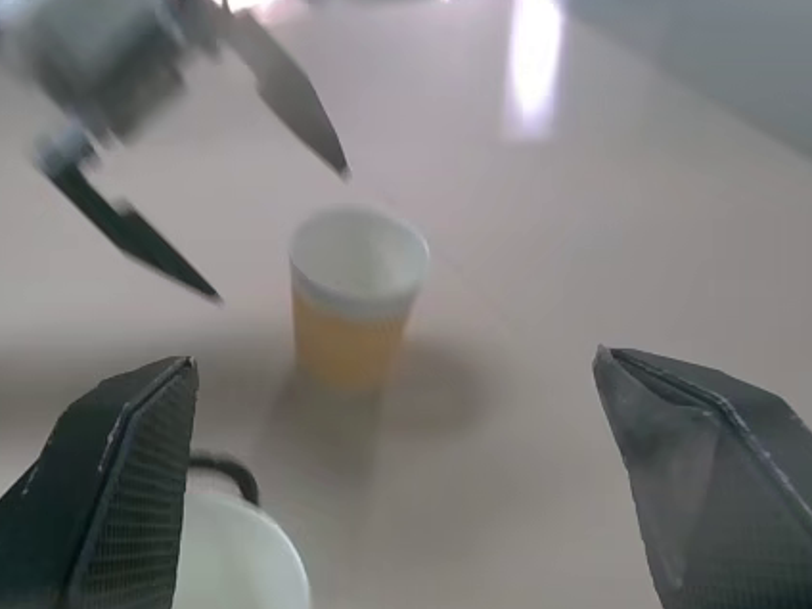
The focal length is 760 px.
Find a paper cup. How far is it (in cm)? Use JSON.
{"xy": [359, 261], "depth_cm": 38.5}
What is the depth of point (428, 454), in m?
0.39
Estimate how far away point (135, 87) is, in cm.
25.3
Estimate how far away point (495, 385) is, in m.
0.42
